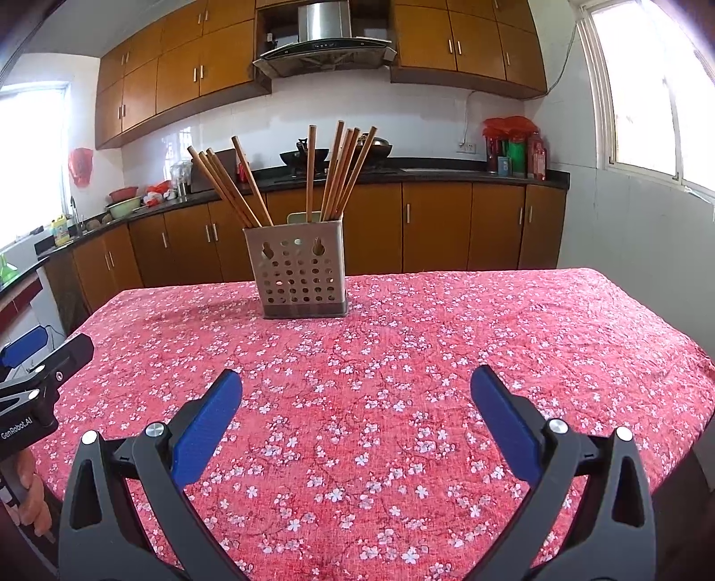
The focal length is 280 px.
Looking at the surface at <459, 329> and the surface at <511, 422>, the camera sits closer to the surface at <511, 422>.
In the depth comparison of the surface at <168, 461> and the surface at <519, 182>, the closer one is the surface at <168, 461>.
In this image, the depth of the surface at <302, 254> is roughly 358 mm.
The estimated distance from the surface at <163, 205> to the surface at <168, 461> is 2042 mm.
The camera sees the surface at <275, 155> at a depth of 1827 mm.
